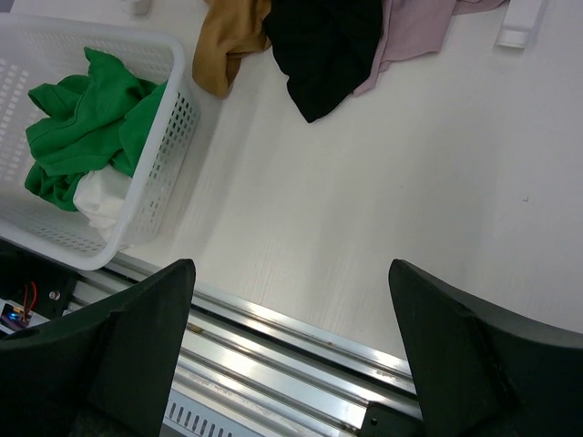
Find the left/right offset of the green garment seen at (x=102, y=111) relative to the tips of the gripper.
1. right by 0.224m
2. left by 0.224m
2. left by 0.224m

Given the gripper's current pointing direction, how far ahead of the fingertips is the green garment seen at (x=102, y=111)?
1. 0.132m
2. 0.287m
2. 0.287m

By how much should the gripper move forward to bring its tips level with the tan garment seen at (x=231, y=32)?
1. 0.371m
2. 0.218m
1. 0.371m

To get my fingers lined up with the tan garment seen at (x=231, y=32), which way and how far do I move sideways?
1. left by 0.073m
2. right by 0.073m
1. left by 0.073m

